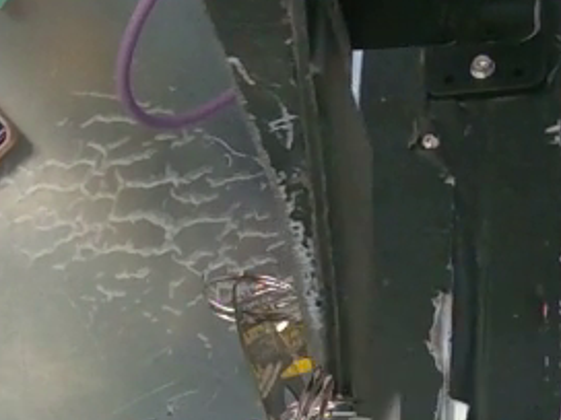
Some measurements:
Operator: What's the range from the camera to the point at (390, 58)? (in inches) Round it.
Robot: 23 inches.
Operator: From the camera's point of view, is the point at (539, 208) or the point at (166, 213) farther away?
Robot: The point at (166, 213).
Operator: Give me the depth of the point at (405, 299). (in inches) Round it.
Robot: 19 inches.
Operator: What's the distance from my viewpoint to the point at (485, 186)? (in inches) Round it.
Robot: 20 inches.
